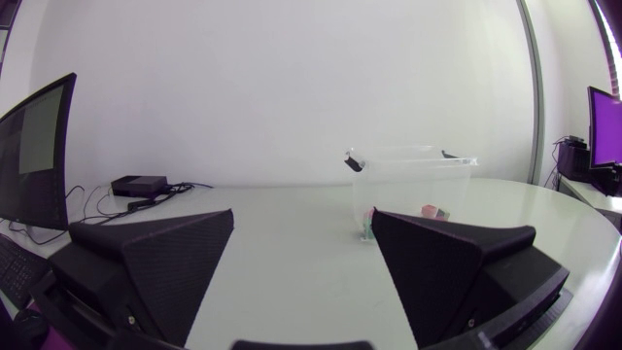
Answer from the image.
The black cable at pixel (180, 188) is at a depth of 75 centimeters.
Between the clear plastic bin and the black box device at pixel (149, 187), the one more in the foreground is the clear plastic bin.
